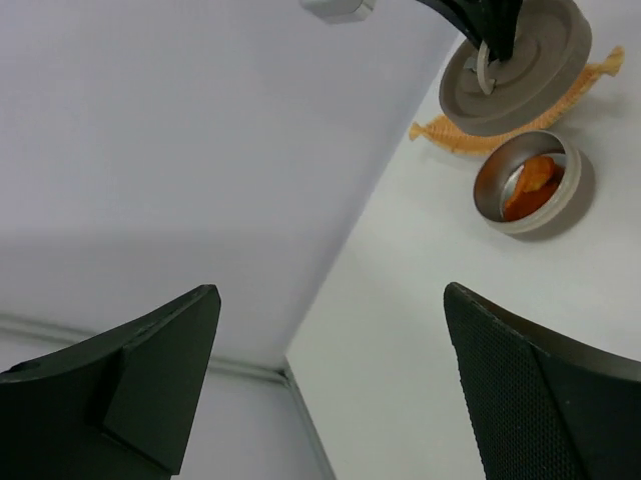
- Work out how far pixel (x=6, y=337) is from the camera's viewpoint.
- Close to 0.590 m.
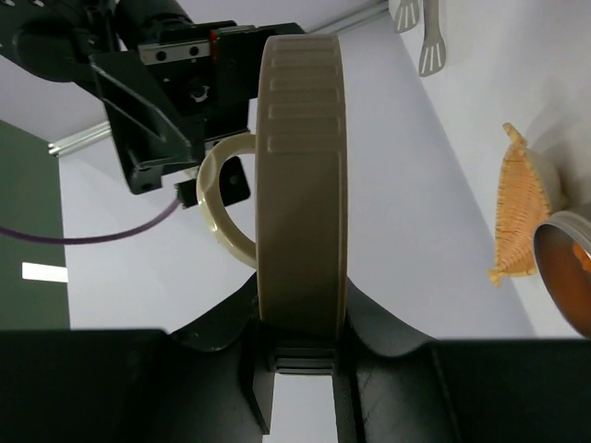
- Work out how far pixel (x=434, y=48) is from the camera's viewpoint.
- Close to 0.555 m.
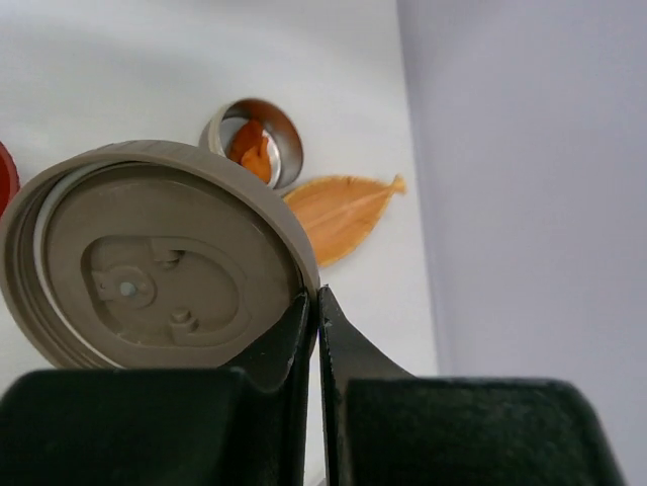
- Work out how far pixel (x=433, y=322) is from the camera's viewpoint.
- Close to 0.651 m.
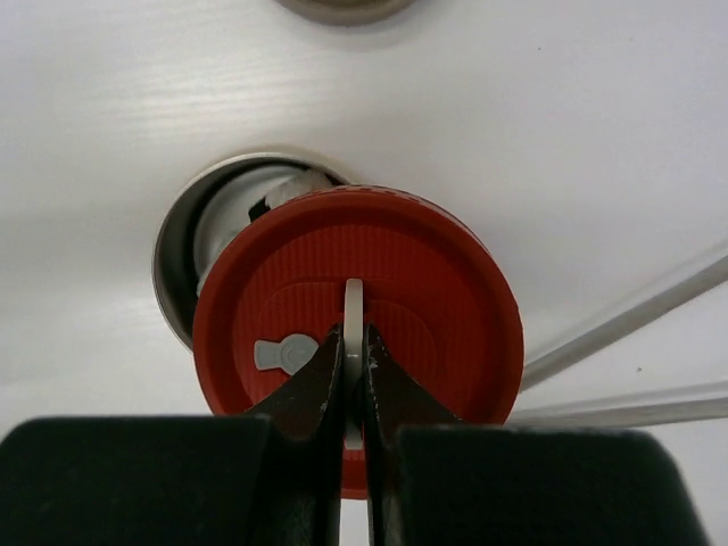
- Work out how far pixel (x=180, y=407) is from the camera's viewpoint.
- Close to 0.270 m.
